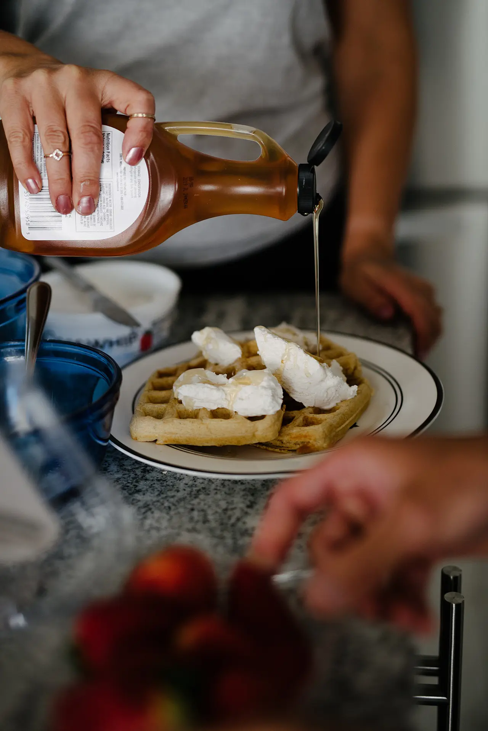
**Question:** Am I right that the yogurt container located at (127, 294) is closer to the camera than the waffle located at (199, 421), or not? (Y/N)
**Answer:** N

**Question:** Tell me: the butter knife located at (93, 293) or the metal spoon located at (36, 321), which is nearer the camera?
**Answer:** the metal spoon

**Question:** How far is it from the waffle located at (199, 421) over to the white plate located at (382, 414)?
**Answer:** 13.4 centimetres

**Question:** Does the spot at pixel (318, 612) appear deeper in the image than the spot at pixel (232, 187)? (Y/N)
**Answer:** N

